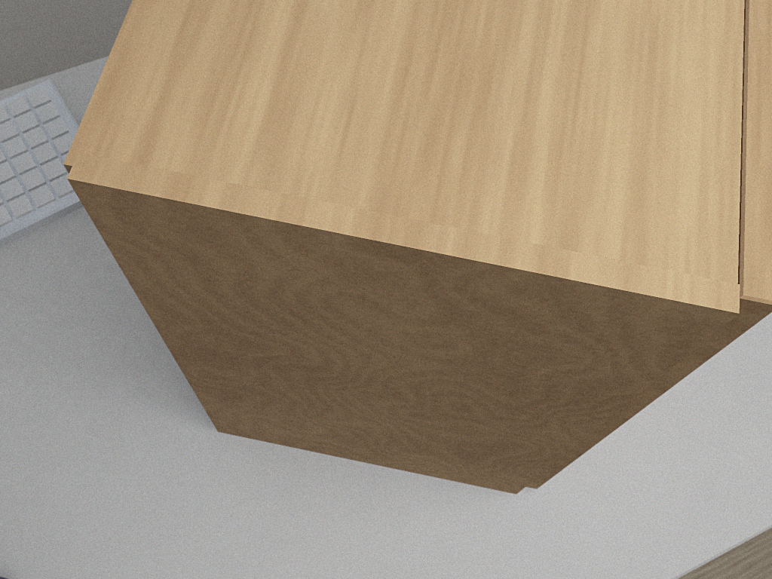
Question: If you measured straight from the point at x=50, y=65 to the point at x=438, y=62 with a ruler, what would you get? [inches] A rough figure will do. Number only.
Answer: 28

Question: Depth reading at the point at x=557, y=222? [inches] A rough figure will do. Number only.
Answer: 11

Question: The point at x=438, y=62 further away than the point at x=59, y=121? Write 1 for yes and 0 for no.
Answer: 0

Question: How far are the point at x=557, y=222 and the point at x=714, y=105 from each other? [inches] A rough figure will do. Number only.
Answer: 3

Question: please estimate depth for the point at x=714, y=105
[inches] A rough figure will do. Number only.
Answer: 12

